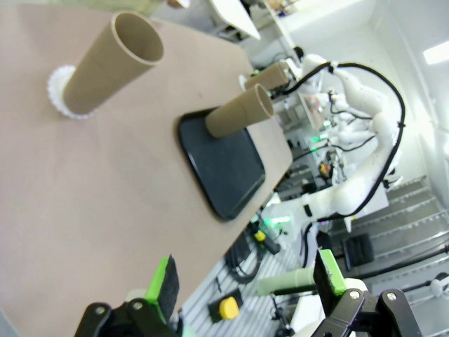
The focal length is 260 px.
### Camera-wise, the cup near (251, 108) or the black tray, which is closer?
cup

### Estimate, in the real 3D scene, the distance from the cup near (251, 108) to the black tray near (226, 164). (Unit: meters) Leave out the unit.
0.171

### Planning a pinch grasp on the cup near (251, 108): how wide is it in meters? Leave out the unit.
0.073

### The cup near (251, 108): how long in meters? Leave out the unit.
0.170

